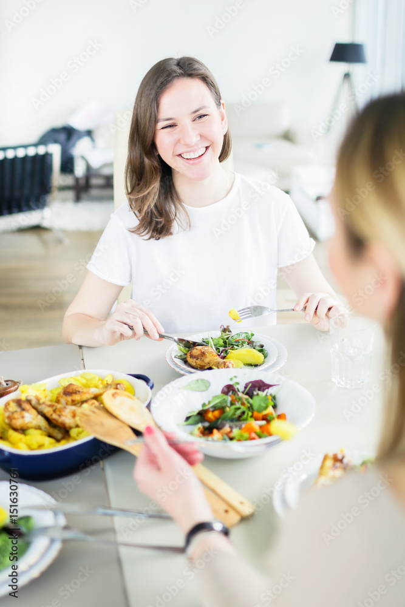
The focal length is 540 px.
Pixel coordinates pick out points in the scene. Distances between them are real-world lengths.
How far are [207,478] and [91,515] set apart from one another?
0.18m

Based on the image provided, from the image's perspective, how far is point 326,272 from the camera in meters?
3.75

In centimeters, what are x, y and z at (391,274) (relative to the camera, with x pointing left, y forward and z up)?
(-20, 57, 3)

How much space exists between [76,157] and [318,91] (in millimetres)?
3128

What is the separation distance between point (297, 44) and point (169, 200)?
228 inches

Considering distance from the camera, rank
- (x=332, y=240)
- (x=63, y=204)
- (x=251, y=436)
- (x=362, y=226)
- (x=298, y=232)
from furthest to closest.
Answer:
1. (x=63, y=204)
2. (x=298, y=232)
3. (x=251, y=436)
4. (x=332, y=240)
5. (x=362, y=226)

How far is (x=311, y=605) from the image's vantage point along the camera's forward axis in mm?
548

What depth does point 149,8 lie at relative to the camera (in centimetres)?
618

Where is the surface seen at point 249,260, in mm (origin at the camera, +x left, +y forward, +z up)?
(-143, 1619, 129)

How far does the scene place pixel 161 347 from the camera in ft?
4.22

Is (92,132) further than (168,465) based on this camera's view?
Yes

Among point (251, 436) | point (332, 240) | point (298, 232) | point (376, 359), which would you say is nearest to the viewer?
point (332, 240)

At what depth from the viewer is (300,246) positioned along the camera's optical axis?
5.29ft

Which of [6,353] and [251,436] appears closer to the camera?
[251,436]

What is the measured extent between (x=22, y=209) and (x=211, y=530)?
455 centimetres

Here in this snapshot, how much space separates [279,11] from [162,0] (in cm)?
138

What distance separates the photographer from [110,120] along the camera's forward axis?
6.24 m

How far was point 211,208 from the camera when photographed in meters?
1.60

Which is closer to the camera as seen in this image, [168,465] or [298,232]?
[168,465]

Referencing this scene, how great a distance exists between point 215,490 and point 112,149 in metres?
5.51

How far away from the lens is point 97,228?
202 inches

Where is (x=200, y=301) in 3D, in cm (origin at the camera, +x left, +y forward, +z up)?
(1, 159, 1)

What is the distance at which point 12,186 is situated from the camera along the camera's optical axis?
4.52m
